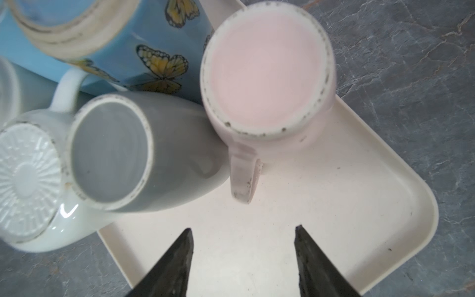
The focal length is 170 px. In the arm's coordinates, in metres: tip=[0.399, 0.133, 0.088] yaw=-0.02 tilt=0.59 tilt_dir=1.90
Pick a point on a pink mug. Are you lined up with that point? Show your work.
Pink mug: at (268, 76)
Spot straight below the gripper: (258, 206)
Gap right in the picture ≈ 0.017 m
Gap up in the picture ≈ 0.072 m
Picture right, in the arm's axes = (cos(yaw), sin(yaw)) = (cos(-0.02), sin(-0.02)) = (1.000, -0.020)
Picture up, in the arm's axes = (-sin(yaw), cos(yaw)) = (0.020, 1.000)
Move = gap right × picture right + gap up × picture up = 0.017 × (1.000, -0.020) + 0.072 × (0.020, 1.000) = (0.018, 0.072) m
Target = tip + move = (0.399, 0.133) + (0.018, 0.072) = (0.417, 0.205) m
Length of the move = √(0.018² + 0.072²) = 0.074 m
Lined up (within 0.02 m)? 0.074 ≥ 0.02, so no
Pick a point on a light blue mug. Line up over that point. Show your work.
Light blue mug: at (137, 42)
Spot straight below the gripper: (258, 206)
Gap right in the picture ≈ -0.046 m
Gap up in the picture ≈ 0.094 m
Picture right, in the arm's axes = (cos(yaw), sin(yaw)) = (cos(-0.02), sin(-0.02)) = (1.000, -0.020)
Picture up, in the arm's axes = (-sin(yaw), cos(yaw)) = (0.020, 1.000)
Move = gap right × picture right + gap up × picture up = -0.046 × (1.000, -0.020) + 0.094 × (0.020, 1.000) = (-0.044, 0.095) m
Target = tip + move = (0.399, 0.133) + (-0.044, 0.095) = (0.355, 0.228) m
Length of the move = √((-0.044)² + 0.095²) = 0.105 m
Already lined up (within 0.02 m)? 0.105 ≥ 0.02, so no
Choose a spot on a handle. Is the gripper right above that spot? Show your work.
Handle: at (65, 97)
Spot straight below the gripper: (258, 206)
Gap right in the picture ≈ -0.125 m
Gap up in the picture ≈ 0.082 m
Picture right, in the arm's axes = (cos(yaw), sin(yaw)) = (cos(-0.02), sin(-0.02)) = (1.000, -0.020)
Picture up, in the arm's axes = (-sin(yaw), cos(yaw)) = (0.020, 1.000)
Move = gap right × picture right + gap up × picture up = -0.125 × (1.000, -0.020) + 0.082 × (0.020, 1.000) = (-0.123, 0.085) m
Target = tip + move = (0.399, 0.133) + (-0.123, 0.085) = (0.276, 0.218) m
Length of the move = √((-0.123)² + 0.085²) = 0.150 m
Lined up (within 0.02 m)? 0.150 ≥ 0.02, so no
